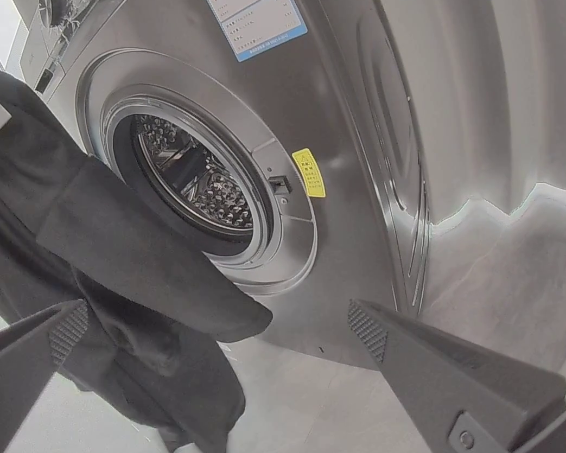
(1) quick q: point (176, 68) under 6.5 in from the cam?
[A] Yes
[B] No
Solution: B
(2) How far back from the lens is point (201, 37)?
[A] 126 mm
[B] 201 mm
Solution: B
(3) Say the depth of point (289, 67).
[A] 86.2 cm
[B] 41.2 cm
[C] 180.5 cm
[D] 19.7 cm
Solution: D
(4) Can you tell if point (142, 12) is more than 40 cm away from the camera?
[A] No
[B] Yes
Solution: A
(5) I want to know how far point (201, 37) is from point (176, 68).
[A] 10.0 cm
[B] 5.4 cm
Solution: B
